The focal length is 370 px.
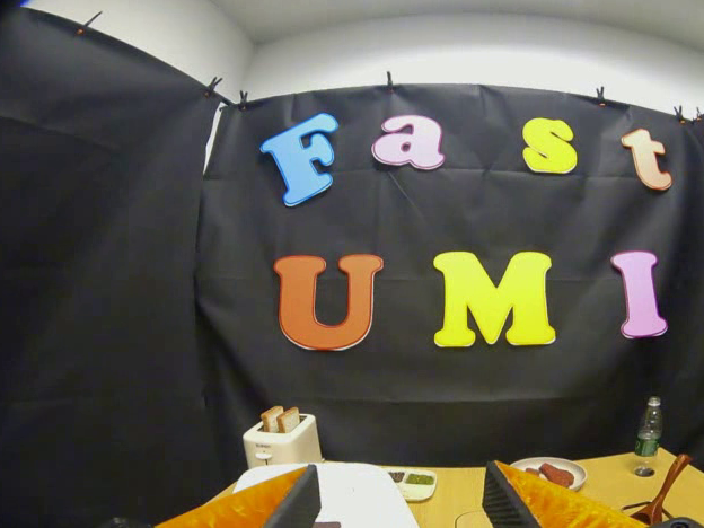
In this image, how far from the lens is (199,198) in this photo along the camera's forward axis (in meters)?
1.037

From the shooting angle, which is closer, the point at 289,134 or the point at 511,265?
the point at 511,265

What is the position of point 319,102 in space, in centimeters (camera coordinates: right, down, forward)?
(-13.3, -63.3, 112.4)

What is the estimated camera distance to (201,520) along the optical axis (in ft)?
0.236

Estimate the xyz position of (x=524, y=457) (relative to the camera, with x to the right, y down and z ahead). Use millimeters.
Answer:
(448, 585, 752)

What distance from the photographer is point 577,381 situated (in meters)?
0.766

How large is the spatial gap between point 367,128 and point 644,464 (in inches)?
50.07

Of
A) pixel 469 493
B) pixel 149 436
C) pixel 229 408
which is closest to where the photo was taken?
pixel 469 493

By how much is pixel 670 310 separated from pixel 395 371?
0.844m

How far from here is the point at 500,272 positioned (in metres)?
0.885

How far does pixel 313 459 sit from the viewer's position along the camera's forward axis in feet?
2.312

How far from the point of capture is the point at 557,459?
627mm

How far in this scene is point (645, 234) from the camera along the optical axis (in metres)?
0.802

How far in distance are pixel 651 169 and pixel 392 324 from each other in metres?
1.016

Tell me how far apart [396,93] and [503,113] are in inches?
13.90

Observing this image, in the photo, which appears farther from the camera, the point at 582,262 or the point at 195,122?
the point at 195,122

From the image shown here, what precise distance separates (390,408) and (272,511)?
848 mm

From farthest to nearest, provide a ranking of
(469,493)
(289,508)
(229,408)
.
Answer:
(229,408) → (469,493) → (289,508)

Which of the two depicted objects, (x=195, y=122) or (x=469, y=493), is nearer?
(x=469, y=493)

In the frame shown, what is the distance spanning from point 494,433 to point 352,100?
122.5cm

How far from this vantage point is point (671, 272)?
2.475 ft

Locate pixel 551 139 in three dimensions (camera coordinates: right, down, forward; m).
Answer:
(0.583, -0.465, 0.931)

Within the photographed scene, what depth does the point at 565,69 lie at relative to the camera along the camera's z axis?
1036 mm
